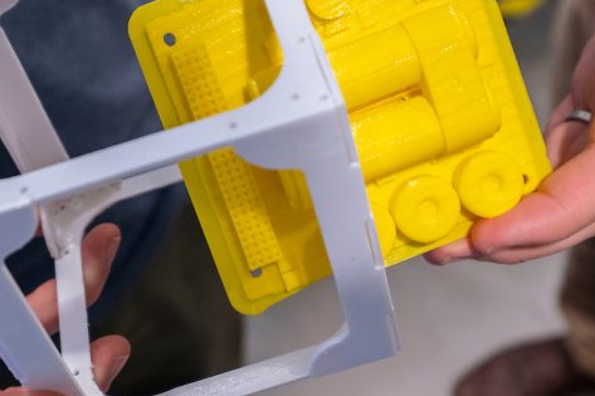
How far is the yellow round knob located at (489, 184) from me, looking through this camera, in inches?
13.0 inches

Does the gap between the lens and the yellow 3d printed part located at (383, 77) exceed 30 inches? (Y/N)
N

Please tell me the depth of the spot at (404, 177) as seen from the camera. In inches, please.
12.9 inches

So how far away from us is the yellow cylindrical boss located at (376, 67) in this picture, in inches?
12.5 inches

